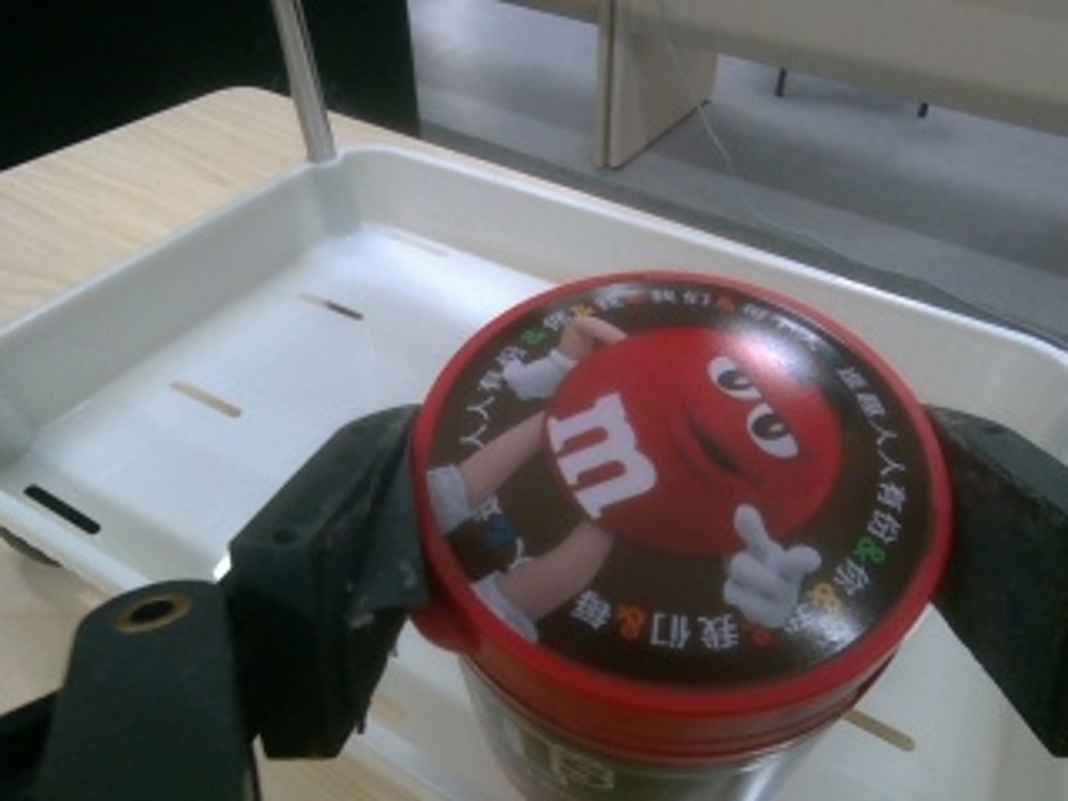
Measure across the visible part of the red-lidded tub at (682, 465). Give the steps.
Real size ≈ 5.7 cm
Edge pixels: (425, 535), (949, 535)
Size in the image = 949 - 425 = 524 px
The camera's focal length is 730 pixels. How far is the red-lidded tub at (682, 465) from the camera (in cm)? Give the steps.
Depth = focal length · real size / size in the image = 730 · 5.7 / 524 = 7.9 cm
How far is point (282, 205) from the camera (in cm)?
30.4
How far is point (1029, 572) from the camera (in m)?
0.074
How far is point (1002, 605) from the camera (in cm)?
7.8
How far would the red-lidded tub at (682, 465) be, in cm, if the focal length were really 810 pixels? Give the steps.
Depth = focal length · real size / size in the image = 810 · 5.7 / 524 = 8.8 cm
